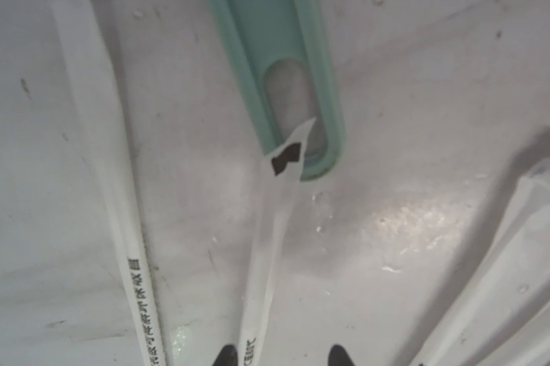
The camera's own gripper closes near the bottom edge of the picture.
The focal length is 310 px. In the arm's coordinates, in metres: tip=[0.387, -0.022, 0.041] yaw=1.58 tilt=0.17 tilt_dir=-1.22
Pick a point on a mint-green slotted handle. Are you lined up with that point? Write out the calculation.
Mint-green slotted handle: at (281, 39)
Going straight down, the gripper lands at: (296, 301)
Offset right in the image ≈ -0.003 m
Offset up in the image ≈ 0.085 m
Image right, in the arm's axes = (cos(yaw), sin(yaw)) = (cos(1.58), sin(1.58)) = (-0.009, 1.000)
Image up, in the arm's axes = (-sin(yaw), cos(yaw)) = (-1.000, -0.009)
Move = offset right · image right + offset up · image up = -0.003 · (-0.009, 1.000) + 0.085 · (-1.000, -0.009) = (-0.085, -0.004) m
New position = tip + move = (0.387, -0.022) + (-0.085, -0.004) = (0.302, -0.026) m
Length of the move = √((-0.085)² + (-0.004)²) = 0.085 m
Lined up (within 0.02 m)? 0.085 ≥ 0.02, so no
